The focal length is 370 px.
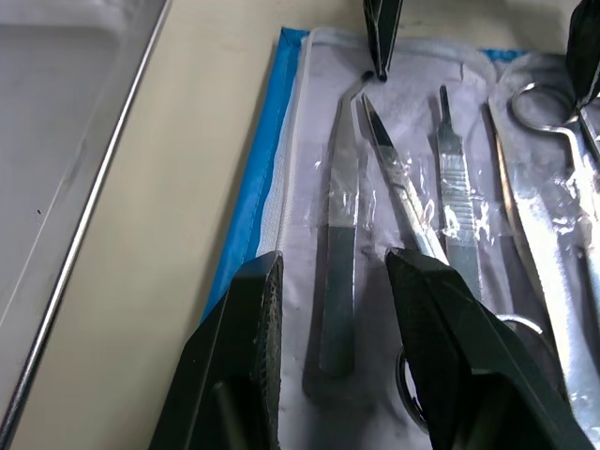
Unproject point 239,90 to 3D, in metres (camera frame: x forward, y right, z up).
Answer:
(0.154, -0.026, 0.056)

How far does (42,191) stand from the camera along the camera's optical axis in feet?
0.440

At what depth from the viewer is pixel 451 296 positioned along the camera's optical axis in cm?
6.9

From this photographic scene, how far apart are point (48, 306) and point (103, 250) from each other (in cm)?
2.3

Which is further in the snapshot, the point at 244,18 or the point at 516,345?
the point at 244,18

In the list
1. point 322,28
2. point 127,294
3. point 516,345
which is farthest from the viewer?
point 322,28

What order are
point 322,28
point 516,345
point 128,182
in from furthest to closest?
point 322,28 → point 128,182 → point 516,345

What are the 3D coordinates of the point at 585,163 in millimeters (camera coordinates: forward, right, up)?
(126, 99, 21)

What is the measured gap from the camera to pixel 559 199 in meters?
0.119

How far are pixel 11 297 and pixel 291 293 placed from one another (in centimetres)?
8.8

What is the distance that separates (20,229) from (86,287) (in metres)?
0.037

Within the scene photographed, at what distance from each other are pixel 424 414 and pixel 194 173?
105 millimetres

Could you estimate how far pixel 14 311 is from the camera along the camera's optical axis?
0.111 m

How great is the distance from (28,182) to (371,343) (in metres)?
0.136

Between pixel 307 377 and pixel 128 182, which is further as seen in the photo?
pixel 128 182

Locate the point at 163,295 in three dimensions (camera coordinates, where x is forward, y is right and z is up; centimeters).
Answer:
(11.3, -4.2, -2.2)

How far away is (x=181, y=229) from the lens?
12.4 centimetres

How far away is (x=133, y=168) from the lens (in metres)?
0.138

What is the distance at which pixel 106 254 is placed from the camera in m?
0.121

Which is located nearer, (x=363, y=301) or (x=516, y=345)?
(x=516, y=345)

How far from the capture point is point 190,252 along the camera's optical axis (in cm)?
11.9

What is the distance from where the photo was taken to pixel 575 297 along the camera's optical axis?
10.3 centimetres

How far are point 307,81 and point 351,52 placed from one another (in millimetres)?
26
